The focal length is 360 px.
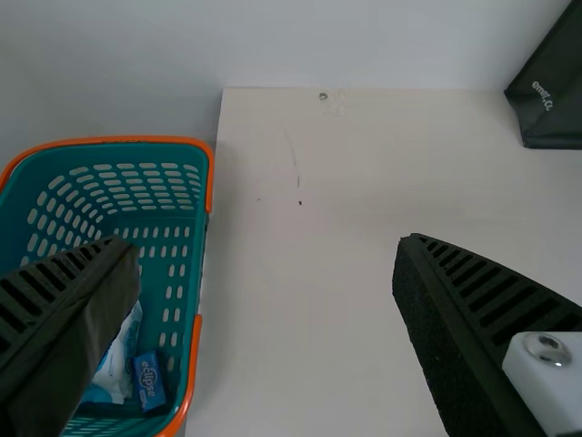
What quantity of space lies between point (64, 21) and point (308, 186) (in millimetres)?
411

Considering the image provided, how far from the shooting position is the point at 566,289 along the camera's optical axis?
1.490ft

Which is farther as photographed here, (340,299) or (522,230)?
(522,230)

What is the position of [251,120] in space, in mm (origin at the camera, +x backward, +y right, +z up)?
(-569, -64, 148)

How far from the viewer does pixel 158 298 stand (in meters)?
0.579

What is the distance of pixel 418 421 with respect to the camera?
15.08 inches

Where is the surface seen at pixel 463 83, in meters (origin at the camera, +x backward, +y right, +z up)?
(-0.591, 0.289, 0.218)

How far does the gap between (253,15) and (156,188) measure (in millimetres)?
305

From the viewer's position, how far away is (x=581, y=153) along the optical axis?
1.811ft

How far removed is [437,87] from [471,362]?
62.4 centimetres

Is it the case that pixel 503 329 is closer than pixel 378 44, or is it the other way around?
pixel 503 329

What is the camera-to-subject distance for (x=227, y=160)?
535mm

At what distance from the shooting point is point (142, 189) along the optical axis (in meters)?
0.584

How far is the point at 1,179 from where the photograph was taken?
1.442 feet

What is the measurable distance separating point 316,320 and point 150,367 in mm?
265

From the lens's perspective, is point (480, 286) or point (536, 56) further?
point (536, 56)

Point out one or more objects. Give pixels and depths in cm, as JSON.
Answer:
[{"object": "pale blue packet", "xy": [118, 364], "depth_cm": 48.9}, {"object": "small blue box", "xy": [149, 381], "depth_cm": 50.2}]

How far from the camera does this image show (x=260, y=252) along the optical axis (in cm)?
47.0
